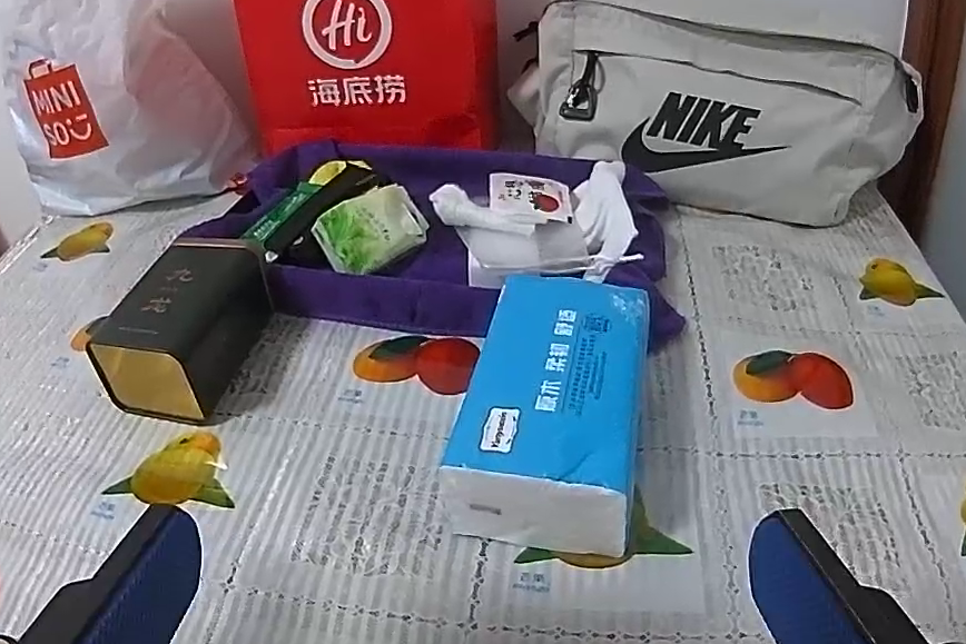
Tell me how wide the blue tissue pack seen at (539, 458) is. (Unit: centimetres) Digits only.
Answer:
9
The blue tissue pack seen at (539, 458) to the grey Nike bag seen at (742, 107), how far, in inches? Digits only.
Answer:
15
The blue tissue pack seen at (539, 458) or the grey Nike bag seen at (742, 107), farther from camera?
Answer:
grey Nike bag
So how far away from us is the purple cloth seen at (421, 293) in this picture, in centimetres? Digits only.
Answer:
45
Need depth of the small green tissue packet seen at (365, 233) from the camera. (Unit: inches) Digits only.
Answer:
20
